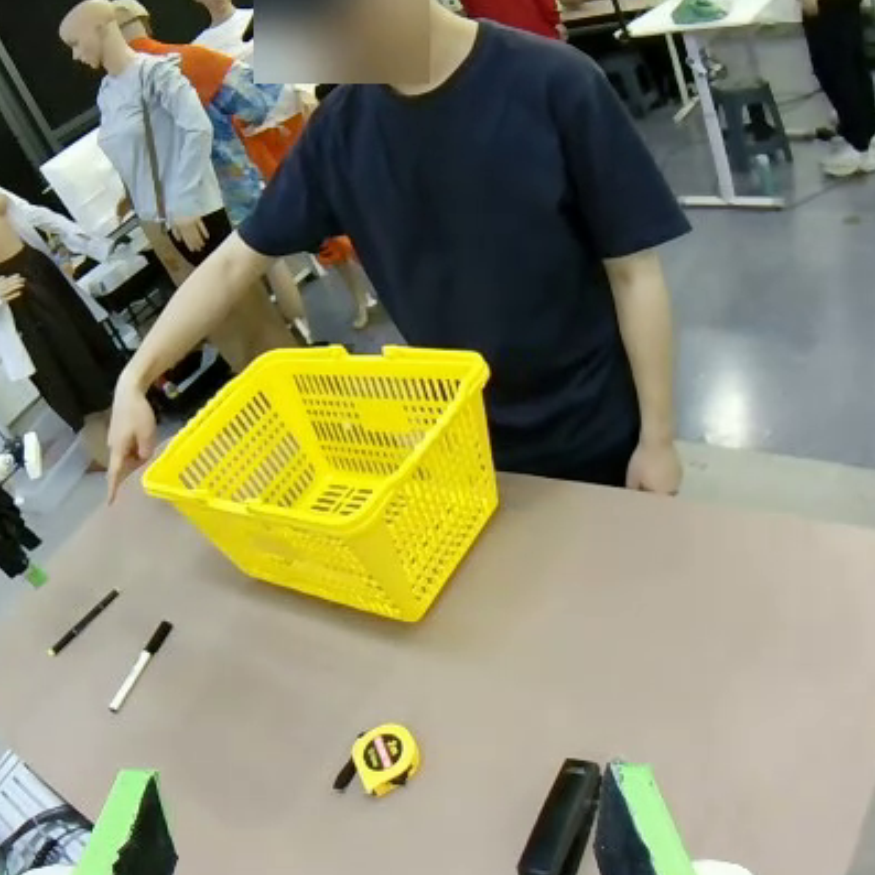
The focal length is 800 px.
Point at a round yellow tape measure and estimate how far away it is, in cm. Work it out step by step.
Location: (384, 759)
Edge pixels: (368, 791), (401, 726)
Span in the image = sqrt((401 - 368)^2 + (791 - 726)^2) = 73 px
Actual span: about 6.8 cm
Distance = focal length * actual span / span in the image = 800 * 6.8 / 73 = 74.5 cm
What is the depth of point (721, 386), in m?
2.331
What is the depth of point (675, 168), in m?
3.543
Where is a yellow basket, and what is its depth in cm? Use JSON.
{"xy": [336, 470], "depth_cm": 106.0}
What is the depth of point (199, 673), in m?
0.910
